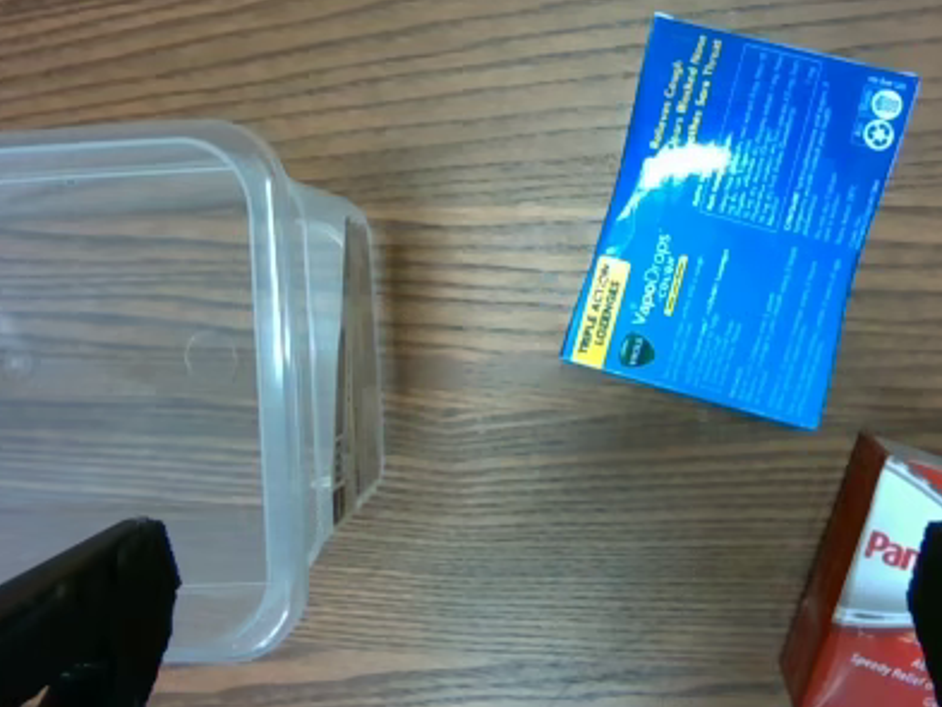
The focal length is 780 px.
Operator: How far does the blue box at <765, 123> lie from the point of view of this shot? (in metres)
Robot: 0.235
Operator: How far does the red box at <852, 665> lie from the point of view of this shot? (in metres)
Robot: 0.231
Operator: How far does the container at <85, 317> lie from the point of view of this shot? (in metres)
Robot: 0.301
